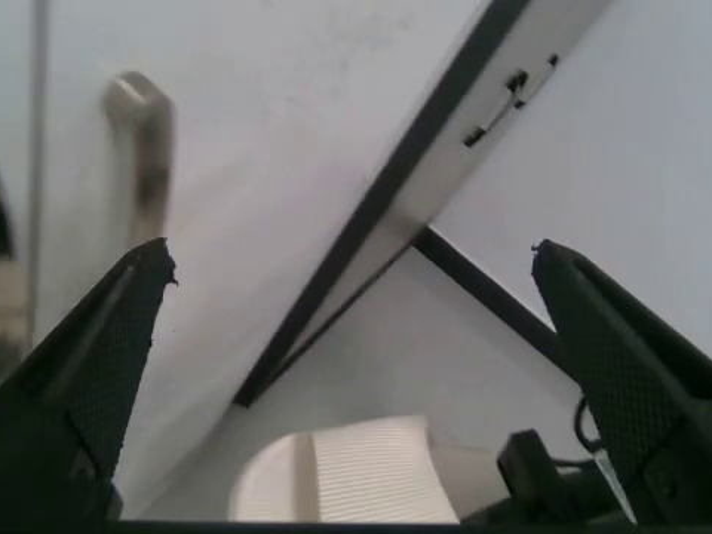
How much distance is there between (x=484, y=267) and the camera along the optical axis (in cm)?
121.9

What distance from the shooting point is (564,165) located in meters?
1.04

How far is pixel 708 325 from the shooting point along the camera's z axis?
1074 mm

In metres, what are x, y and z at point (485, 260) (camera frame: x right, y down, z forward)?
(0.311, -0.016, 1.210)

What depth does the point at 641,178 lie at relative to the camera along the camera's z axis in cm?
100.6

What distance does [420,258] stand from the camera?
130.1 centimetres

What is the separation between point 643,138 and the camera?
97.3 centimetres

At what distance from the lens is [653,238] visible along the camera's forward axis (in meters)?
1.05

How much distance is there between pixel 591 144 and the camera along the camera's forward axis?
1.01 metres

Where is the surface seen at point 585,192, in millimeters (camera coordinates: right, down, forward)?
(475, -156, 1054)

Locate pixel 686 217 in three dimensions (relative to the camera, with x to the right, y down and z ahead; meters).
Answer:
(0.642, -0.097, 1.000)

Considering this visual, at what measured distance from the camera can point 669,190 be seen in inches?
39.13
